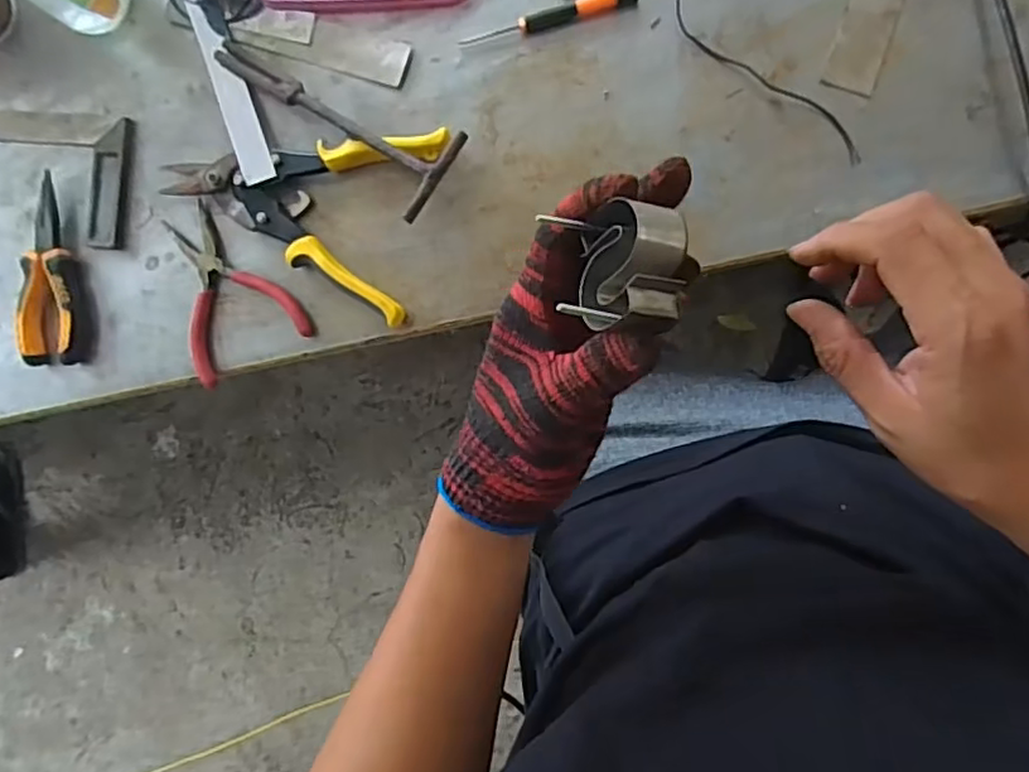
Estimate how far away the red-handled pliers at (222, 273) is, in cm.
58.1
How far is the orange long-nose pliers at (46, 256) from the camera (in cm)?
59.2
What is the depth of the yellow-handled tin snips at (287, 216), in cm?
56.9
